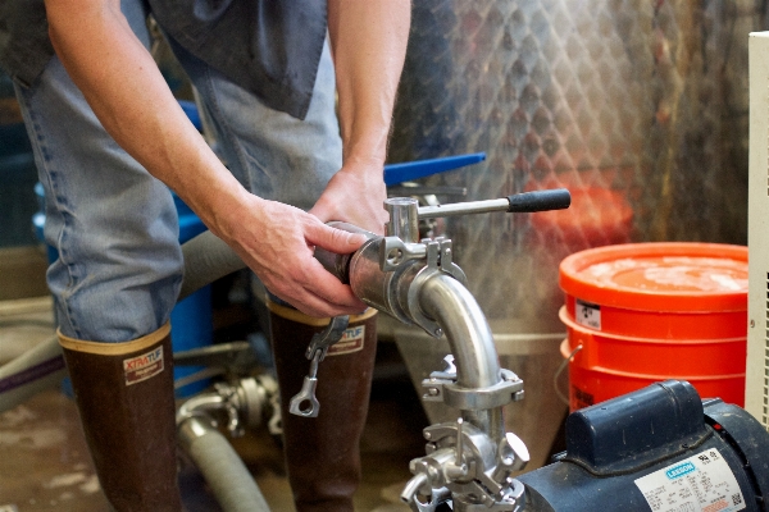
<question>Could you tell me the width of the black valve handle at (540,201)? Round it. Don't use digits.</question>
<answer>Two centimetres</answer>
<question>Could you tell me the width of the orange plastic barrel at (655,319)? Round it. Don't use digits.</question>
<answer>Twenty-eight centimetres</answer>
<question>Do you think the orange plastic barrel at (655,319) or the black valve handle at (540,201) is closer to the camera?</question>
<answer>The black valve handle</answer>
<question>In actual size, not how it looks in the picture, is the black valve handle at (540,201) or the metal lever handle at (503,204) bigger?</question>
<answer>The metal lever handle</answer>
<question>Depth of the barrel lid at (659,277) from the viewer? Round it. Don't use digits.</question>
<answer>Two hundred twenty-six centimetres</answer>
